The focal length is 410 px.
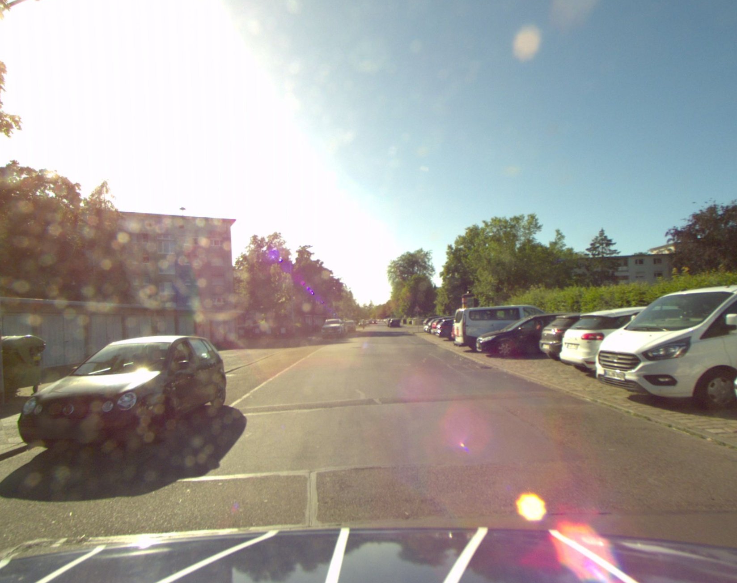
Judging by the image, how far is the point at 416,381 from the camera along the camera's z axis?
34.8 ft

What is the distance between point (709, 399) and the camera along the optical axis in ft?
21.2

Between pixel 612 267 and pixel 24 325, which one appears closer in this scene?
pixel 24 325

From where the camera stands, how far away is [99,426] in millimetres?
4546

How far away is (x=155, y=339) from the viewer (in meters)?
23.8

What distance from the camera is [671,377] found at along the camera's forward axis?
659 centimetres

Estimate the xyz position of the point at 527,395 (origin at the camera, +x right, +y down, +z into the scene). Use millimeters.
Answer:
(3361, 2229, 8744)

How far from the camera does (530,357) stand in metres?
15.5

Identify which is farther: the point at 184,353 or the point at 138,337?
the point at 138,337

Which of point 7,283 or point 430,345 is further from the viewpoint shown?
point 7,283

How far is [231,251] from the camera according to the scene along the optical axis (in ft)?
187

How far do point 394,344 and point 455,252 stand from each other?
5268 cm

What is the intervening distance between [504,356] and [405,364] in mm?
3977

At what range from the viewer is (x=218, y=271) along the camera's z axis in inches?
2202

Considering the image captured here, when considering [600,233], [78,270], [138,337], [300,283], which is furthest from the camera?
[600,233]

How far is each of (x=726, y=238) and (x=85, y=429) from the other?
91492 millimetres

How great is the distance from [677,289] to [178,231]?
53660 mm

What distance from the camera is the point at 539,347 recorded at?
13.5 m

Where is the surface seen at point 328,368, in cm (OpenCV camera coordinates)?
(-145, 271, 1395)

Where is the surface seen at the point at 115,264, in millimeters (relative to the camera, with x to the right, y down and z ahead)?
(-28926, -3004, 45061)

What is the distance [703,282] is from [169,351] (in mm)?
17000

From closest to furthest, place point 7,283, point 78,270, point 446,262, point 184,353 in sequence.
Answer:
point 184,353, point 7,283, point 78,270, point 446,262

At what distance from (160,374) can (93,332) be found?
16.0 m
